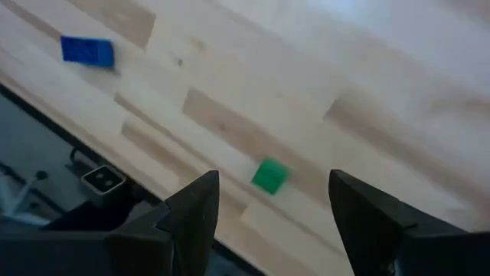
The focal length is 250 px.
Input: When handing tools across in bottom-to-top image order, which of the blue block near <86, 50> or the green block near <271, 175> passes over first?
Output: the green block
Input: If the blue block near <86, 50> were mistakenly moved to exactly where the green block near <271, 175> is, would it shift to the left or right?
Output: right
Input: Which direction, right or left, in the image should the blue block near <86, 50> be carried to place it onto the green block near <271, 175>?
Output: right
